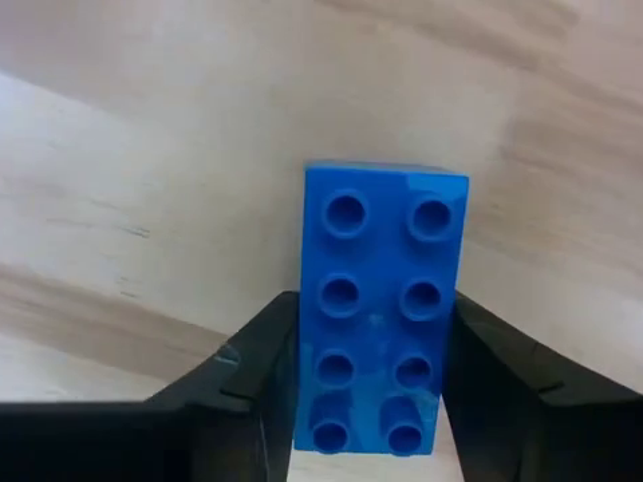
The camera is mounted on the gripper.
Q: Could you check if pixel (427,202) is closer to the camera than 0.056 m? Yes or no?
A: no
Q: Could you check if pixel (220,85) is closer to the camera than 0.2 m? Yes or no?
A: yes
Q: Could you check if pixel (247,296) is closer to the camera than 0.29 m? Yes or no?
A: yes
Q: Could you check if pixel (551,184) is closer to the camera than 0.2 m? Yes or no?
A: yes
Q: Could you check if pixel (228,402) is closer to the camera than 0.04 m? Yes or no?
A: no
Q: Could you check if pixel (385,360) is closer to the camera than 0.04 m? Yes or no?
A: no
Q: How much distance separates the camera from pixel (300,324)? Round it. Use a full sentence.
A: In this image, the depth of pixel (300,324) is roughly 0.09 m.
